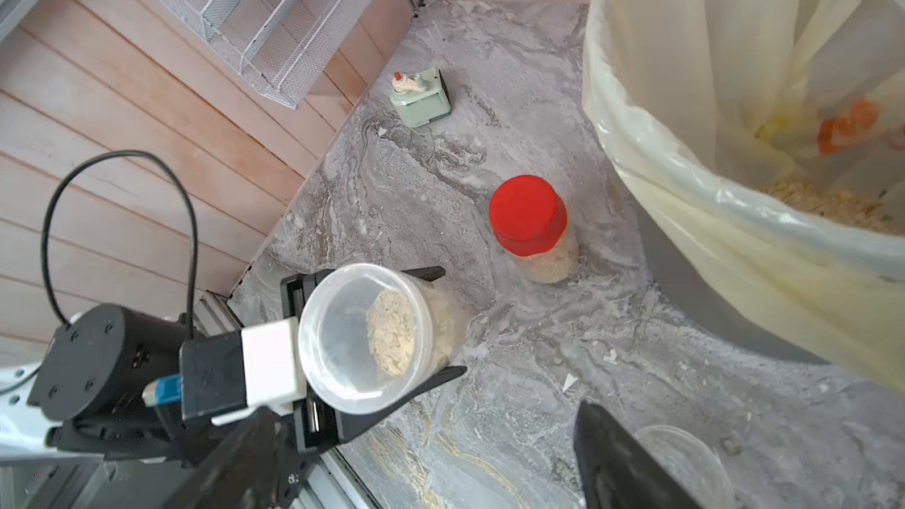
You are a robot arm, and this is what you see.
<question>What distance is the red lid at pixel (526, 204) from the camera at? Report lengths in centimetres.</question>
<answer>35.7</answer>
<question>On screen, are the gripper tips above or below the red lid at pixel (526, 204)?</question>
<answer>below</answer>
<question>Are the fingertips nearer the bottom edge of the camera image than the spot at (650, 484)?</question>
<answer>no</answer>
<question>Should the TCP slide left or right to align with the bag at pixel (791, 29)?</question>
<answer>right</answer>
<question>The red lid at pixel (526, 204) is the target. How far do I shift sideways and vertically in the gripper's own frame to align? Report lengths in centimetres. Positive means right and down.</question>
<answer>8.7, 6.7</answer>
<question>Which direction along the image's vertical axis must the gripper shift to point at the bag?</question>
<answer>up</answer>
